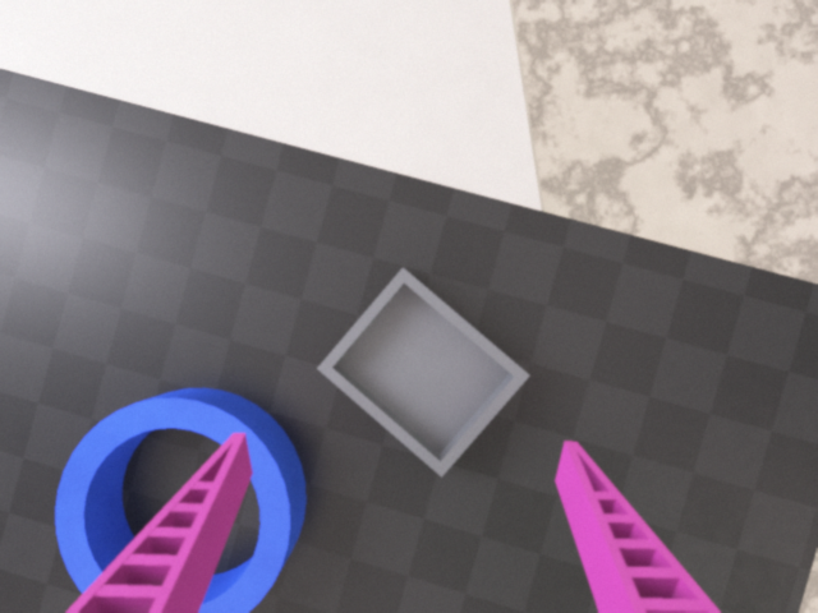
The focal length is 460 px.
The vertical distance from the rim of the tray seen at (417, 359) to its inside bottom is 0.011 m.
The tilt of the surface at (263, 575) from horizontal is 0°.
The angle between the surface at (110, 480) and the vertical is 0°.
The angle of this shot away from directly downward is 3°.
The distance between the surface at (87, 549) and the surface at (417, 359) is 0.161 m.
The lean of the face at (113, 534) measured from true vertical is 0°.
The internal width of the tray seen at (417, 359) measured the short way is 0.048 m.
